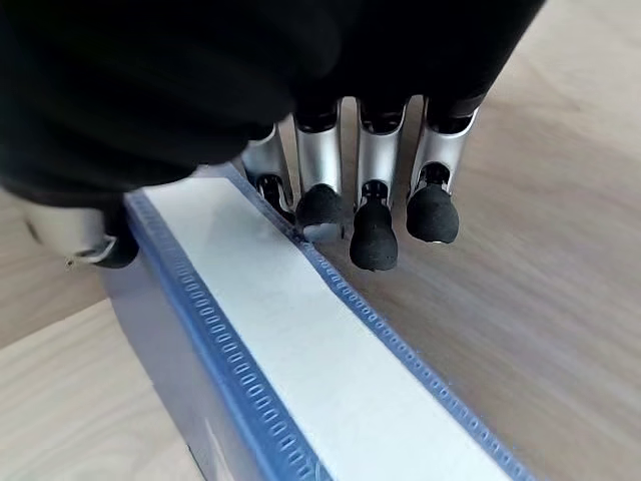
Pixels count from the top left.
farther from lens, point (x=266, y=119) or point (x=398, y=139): point (x=398, y=139)
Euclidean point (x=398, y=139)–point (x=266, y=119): 6.1 centimeters
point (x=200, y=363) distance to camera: 7.9 centimeters
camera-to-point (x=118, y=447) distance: 21.5 centimeters
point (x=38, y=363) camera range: 22.2 centimeters
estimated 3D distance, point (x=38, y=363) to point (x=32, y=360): 0.4 centimeters
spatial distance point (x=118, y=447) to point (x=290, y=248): 21.5 centimeters
